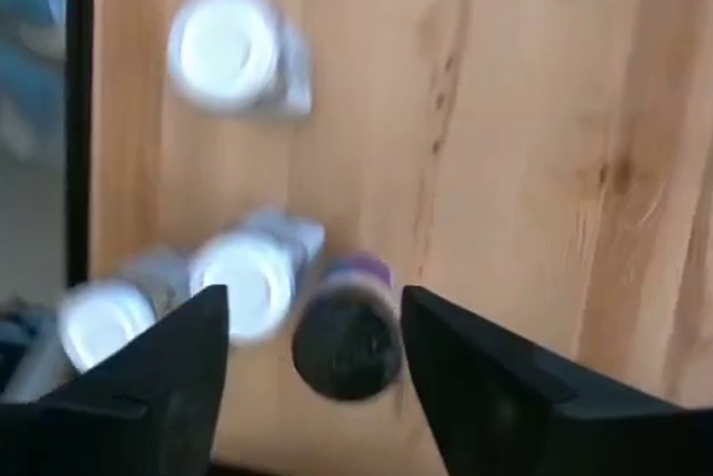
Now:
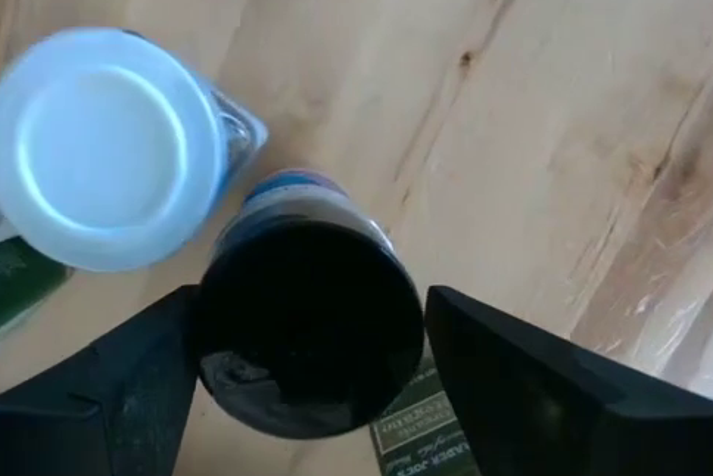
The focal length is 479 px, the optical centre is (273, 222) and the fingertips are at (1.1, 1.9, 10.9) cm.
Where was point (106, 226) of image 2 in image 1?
[246, 325]
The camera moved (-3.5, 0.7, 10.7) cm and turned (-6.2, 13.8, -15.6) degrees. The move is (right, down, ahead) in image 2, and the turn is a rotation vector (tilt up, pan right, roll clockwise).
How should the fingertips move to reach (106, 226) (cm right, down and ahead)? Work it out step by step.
Same point in image 1: (246, 325)
Lens distortion: small, but the shift is too small to rely on once the turn is undone
Estimated depth ≈ 9.3 cm
Right of the camera = (x − centre x) × depth ÷ focal length = (106 − 273) × 9.3 ÷ 479 = -3.2 cm
Down from the camera = (y − centre y) × depth ÷ focal length = (226 − 222) × 9.3 ÷ 479 = 0.1 cm
From the fingertips = (right, down, depth) − fingertips = (-3.2, 0.1, 9.3) − (1.1, 1.9, 10.9) = (-4.3, -1.8, -1.6) cm
If I closed now, would that point be between the fingertips? no
